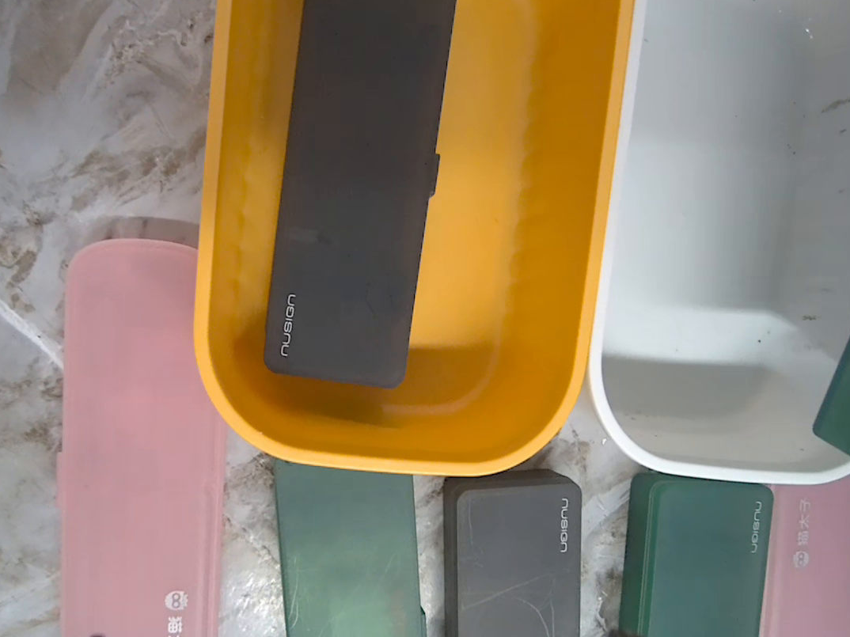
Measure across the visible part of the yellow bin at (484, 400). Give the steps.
Actual span ≈ 16.2 cm
Edges: (207, 150), (610, 179)
Span in the image = sqrt((610 - 207)^2 + (179 - 150)^2) = 404 px
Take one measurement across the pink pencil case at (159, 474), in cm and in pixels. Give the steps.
Actual span ≈ 7.6 cm
Edges: (58, 470), (223, 477)
Span in the image = sqrt((223 - 58)^2 + (477 - 470)^2) = 165 px
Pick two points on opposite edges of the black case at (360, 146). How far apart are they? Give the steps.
Actual span ≈ 6.9 cm
Edges: (287, 137), (438, 156)
Span in the image = sqrt((438 - 287)^2 + (156 - 137)^2) = 152 px
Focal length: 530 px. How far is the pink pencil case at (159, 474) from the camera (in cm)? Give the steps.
Distance = focal length * actual span / span in the image = 530 * 7.6 / 165 = 24.4 cm
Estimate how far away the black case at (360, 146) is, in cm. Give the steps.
Distance = focal length * actual span / span in the image = 530 * 6.9 / 152 = 24.1 cm
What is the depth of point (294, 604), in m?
0.263
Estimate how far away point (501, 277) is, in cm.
28.2
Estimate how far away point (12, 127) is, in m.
0.251
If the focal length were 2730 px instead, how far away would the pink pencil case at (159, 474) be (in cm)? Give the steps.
Distance = focal length * actual span / span in the image = 2730 * 7.6 / 165 = 125.7 cm
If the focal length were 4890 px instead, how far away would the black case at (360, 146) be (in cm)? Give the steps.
Distance = focal length * actual span / span in the image = 4890 * 6.9 / 152 = 222.0 cm
